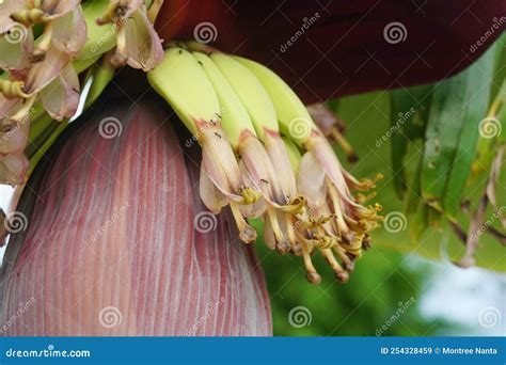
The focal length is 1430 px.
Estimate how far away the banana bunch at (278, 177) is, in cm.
58.0
